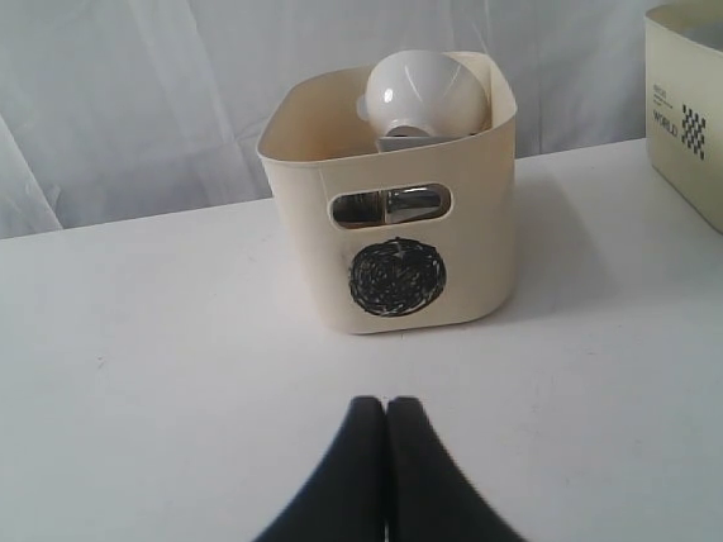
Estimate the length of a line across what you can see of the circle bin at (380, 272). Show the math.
Physical size ≈ 15.5 cm
Edges: (279, 215), (512, 179)
Size in pixels = sqrt((512 - 279)^2 + (215 - 179)^2) = 236 px
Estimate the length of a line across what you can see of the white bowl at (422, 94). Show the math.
Physical size ≈ 10.5 cm
Edges: (365, 93), (485, 93)
Size in pixels = 485 - 365 = 120 px
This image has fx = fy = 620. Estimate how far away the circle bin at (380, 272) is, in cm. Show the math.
Depth = focal length * physical size / size in pixels = 620 * 15.5 / 236 = 40.7 cm
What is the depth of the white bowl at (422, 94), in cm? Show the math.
Depth = focal length * physical size / size in pixels = 620 * 10.5 / 120 = 54.2 cm
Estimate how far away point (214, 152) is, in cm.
77.7
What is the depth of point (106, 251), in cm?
67.9
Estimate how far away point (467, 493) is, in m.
0.08
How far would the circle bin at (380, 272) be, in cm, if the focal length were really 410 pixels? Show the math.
Depth = focal length * physical size / size in pixels = 410 * 15.5 / 236 = 26.9 cm
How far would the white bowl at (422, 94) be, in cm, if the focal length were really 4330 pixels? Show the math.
Depth = focal length * physical size / size in pixels = 4330 * 10.5 / 120 = 378.9 cm
